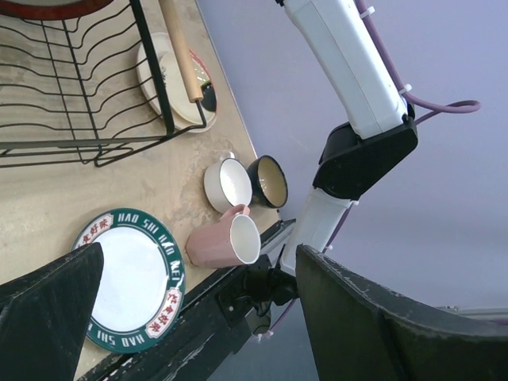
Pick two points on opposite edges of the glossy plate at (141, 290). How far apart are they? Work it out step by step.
Actual size ≈ 19.9 cm
Edge pixels: (120, 209), (143, 349)
Size in the image = sqrt((143 - 120)^2 + (349 - 209)^2) = 142 px
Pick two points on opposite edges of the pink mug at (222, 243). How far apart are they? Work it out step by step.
Actual size ≈ 12.7 cm
Edge pixels: (190, 257), (257, 229)
Size in the image = sqrt((257 - 190)^2 + (257 - 229)^2) = 73 px
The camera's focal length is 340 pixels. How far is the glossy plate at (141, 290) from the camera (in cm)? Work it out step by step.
Depth = focal length * actual size / size in the image = 340 * 19.9 / 142 = 47.6 cm
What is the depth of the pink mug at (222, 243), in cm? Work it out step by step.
Depth = focal length * actual size / size in the image = 340 * 12.7 / 73 = 59.2 cm
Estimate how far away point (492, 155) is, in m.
0.652
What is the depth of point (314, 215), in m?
0.490
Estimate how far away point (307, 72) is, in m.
0.812
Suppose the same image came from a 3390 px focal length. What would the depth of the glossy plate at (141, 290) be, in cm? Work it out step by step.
Depth = focal length * actual size / size in the image = 3390 * 19.9 / 142 = 475.1 cm
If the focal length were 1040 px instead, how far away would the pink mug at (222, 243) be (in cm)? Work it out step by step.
Depth = focal length * actual size / size in the image = 1040 * 12.7 / 73 = 180.9 cm
